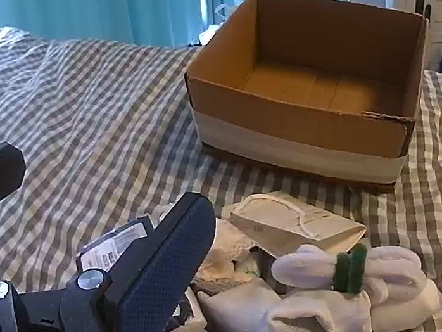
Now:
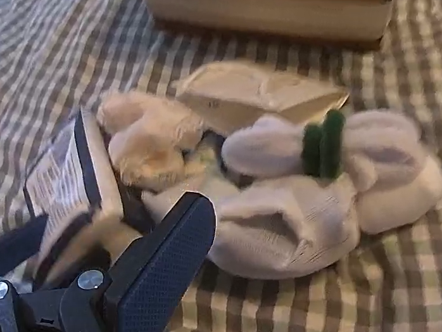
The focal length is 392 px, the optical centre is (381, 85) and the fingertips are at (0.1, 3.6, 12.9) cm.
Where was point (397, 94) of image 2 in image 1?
[406, 230]
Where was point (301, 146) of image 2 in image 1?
[333, 269]
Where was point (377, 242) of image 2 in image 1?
out of view
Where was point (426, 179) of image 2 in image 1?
[425, 297]
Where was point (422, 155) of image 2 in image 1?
[423, 280]
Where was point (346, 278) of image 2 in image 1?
out of view
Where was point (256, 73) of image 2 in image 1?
[292, 205]
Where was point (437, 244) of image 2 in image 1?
out of view
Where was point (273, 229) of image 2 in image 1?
[310, 327]
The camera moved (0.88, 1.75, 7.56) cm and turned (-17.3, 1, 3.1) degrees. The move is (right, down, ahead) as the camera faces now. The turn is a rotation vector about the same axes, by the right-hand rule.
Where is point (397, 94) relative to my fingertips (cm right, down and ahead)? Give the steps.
Match in image 1: (406, 230)
Lens distortion: too large to triangulate
Depth ≈ 28.3 cm
Right of the camera = (x - centre x) * depth / focal length = (397 - 381) * 28.3 / 392 = 1.2 cm
Down from the camera = (y - centre y) * depth / focal length = (94 - 85) * 28.3 / 392 = 0.6 cm
From the fingertips = (right, down, depth) - fingertips = (1.2, 0.6, 28.3) - (0.1, 3.6, 12.9) = (1.1, -3.0, 15.4) cm
Is that point where the fingertips would close? no
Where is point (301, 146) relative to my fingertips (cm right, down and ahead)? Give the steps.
Match in image 1: (333, 269)
Lens distortion: large, but it has little effect on this depth
Corrected for the turn = (333, 269) rotated by (17.3, -1, -3.1) degrees = (337, 142)
Shift in x = 337 - 301 = 36 px
Pixels from centre = 337 - 381 = -44 px
Depth = (focal length * move right - pixels from centre * move ahead) / shift = (392 * 0.88 - (-44) * 7.56) / 36 = (344.96 - (-332.64)) / 36 = 677.6 / 36 = 18.8 cm
Right of the camera ≈ -4.0 cm
Down from the camera ≈ 3.0 cm
From the fingertips = (right, down, depth) - fingertips = (-4.0, 3.0, 18.8) - (0.1, 3.6, 12.9) = (-4.1, -0.6, 5.9) cm
Is that point where the fingertips would close? no
